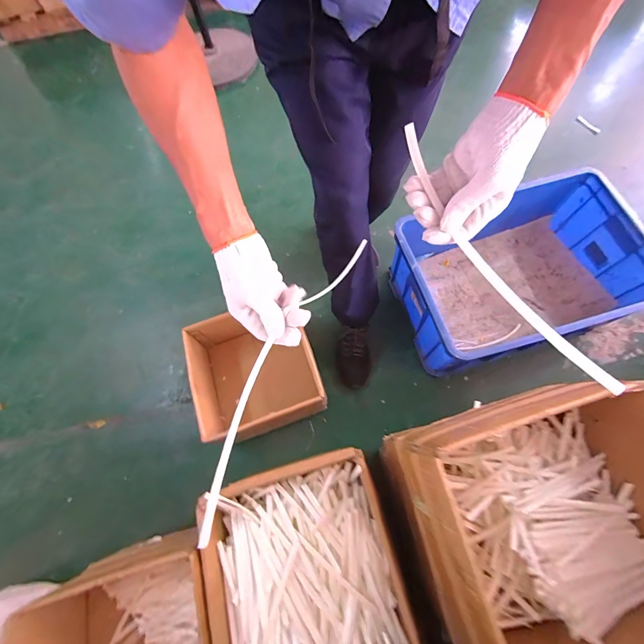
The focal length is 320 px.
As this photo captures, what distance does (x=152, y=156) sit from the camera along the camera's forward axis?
58.39 inches

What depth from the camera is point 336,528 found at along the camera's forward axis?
1.910ft

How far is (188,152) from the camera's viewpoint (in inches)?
13.97

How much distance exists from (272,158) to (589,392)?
4.252 feet

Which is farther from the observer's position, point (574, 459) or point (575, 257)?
point (575, 257)

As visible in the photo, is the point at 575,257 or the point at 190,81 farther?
the point at 575,257

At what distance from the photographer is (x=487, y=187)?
0.333 m

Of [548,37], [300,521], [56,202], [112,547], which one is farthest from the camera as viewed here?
[56,202]

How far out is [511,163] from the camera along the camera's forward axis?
12.90 inches

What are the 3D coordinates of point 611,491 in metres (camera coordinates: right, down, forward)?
(0.438, 0.256, 0.487)

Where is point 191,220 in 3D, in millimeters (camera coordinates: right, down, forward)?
(-513, -398, 1268)

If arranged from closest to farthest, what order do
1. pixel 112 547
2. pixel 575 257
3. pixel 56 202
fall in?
pixel 112 547 < pixel 575 257 < pixel 56 202

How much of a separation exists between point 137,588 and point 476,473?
732 mm

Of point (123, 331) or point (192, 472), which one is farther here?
point (123, 331)

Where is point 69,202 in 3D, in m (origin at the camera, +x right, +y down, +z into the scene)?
(-1.052, -0.497, 1.342)

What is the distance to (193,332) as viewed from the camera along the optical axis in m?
0.888

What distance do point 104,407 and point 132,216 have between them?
2.482ft

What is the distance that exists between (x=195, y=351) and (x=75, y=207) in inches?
39.52

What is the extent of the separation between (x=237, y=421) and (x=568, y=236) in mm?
1152

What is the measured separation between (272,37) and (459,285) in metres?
0.832

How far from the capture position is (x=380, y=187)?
0.657 m

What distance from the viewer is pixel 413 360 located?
3.243 ft

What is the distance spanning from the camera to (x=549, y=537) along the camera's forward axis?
456mm
